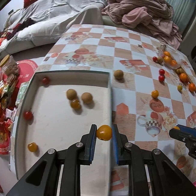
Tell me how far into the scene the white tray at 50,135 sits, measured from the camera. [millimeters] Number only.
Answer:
173
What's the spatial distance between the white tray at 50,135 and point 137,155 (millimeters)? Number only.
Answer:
181
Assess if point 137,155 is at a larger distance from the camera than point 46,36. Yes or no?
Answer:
No
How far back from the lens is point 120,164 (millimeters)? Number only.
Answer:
63
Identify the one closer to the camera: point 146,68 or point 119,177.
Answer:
point 119,177
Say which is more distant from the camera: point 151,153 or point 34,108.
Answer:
point 34,108
